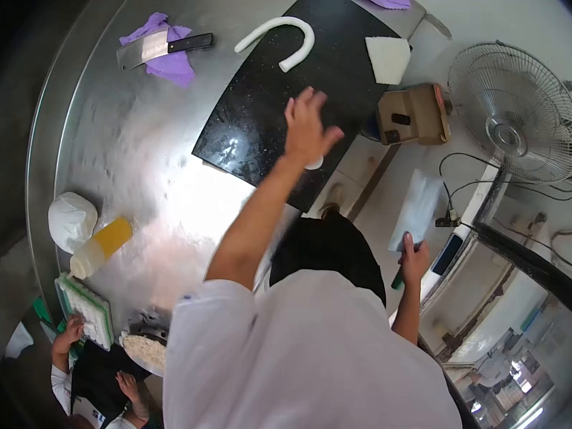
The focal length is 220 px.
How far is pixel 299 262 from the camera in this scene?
1.930 feet

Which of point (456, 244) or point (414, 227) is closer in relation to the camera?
point (414, 227)

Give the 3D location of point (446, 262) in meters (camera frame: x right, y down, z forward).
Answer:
(0.596, 0.177, 0.651)

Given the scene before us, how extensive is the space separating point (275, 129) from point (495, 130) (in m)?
0.612

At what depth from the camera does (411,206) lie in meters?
0.441

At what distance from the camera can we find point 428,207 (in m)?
0.429

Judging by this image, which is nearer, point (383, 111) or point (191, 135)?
point (191, 135)

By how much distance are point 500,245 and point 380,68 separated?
659 mm

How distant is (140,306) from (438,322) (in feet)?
4.056

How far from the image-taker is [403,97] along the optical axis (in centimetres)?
90.3

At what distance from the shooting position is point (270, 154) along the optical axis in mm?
467

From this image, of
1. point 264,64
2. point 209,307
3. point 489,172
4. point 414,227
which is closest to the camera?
point 209,307

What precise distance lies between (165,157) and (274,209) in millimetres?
321

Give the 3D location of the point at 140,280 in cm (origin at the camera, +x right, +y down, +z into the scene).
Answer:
(-48.2, 20.4, 58.2)

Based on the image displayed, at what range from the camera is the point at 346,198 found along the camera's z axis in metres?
1.375

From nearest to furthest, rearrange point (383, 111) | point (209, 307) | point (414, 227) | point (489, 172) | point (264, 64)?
point (209, 307), point (264, 64), point (414, 227), point (489, 172), point (383, 111)

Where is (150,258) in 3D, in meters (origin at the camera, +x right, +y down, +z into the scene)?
(-0.408, 0.124, 0.555)

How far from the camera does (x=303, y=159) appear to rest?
414mm

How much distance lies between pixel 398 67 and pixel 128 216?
80.9 cm

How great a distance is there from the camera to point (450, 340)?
62.2cm

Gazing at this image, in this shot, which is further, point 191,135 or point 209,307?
point 191,135

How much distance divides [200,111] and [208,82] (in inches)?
2.88

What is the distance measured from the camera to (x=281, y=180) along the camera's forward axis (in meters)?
0.385
